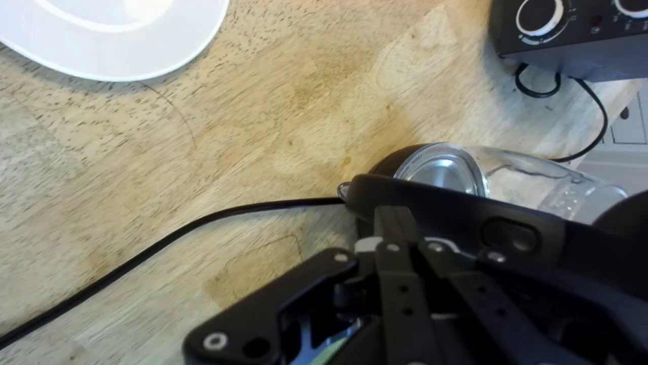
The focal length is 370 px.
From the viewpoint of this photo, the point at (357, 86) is 0.368 m away.
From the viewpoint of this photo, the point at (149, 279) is 0.296 m away.
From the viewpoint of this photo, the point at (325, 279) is 0.108 m away.
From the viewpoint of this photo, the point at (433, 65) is 0.415 m away.
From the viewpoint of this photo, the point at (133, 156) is 0.277 m away.
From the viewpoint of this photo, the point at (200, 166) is 0.302 m away.
